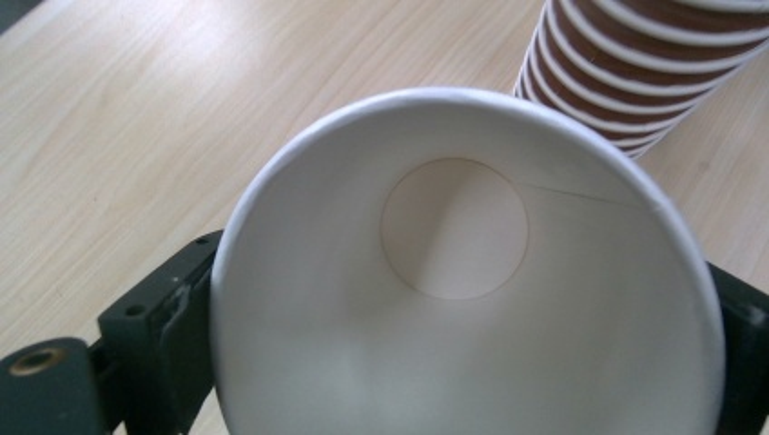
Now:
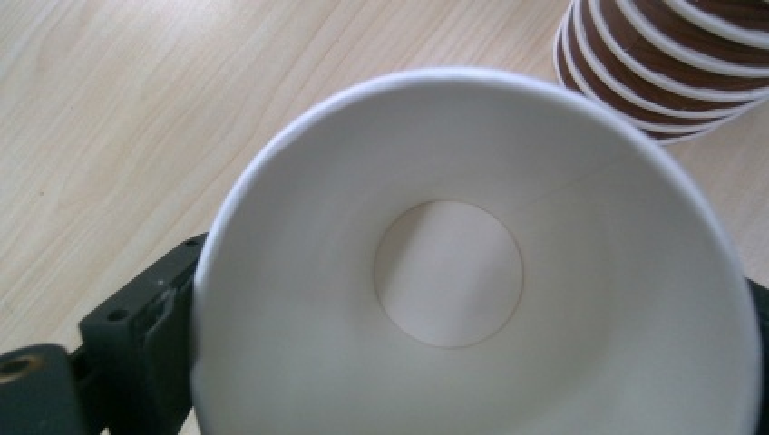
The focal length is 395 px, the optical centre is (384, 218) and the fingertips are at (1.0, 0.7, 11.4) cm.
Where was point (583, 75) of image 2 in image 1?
[555, 92]
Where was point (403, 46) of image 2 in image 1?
[405, 82]
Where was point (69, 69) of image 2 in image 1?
[127, 103]
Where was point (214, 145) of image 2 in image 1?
[241, 164]
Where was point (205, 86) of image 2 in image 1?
[237, 117]
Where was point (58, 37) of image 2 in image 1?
[121, 79]
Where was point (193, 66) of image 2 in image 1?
[227, 102]
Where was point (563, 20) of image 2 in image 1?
[526, 55]
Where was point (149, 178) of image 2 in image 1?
[186, 188]
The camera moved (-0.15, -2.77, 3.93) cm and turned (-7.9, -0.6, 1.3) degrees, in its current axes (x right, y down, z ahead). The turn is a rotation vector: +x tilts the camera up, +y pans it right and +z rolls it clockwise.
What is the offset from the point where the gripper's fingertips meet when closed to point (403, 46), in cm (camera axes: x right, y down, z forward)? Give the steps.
In image 1: (405, 82)
Lens distortion: small, but the point shifts too little to triangulate reliably
Depth ≈ 19.6 cm
Right of the camera = (x - centre x) * depth / focal length = (403 - 384) * 19.6 / 395 = 0.9 cm
Down from the camera = (y - centre y) * depth / focal length = (46 - 218) * 19.6 / 395 = -8.5 cm
Offset = (right, down, depth) - fingertips = (0.9, -8.5, 19.6) - (1.0, 0.7, 11.4) = (-0.1, -9.2, 8.2) cm
Between the fingers? no
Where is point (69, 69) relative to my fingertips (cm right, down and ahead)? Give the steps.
In image 1: (127, 103)
Lens distortion: small
Corrected for the turn = (127, 103) rotated by (7.9, 0.6, -1.3) degrees = (117, 48)
Parallax in x = 117 - 69 = 48 px
Pixels from centre = 117 - 384 = -267 px
Depth = (focal length * move right - pixels from centre * move ahead) / parallax = (395 * (-0.15) - (-267) * 3.93) / 48 = (-59.25 - (-1049.31)) / 48 = 990.06 / 48 = 20.6 cm
Right of the camera ≈ -16.6 cm
Down from the camera ≈ -7.8 cm
Offset = (right, down, depth) - fingertips = (-16.6, -7.8, 20.6) - (1.0, 0.7, 11.4) = (-17.6, -8.5, 9.2) cm
Between the fingers? no
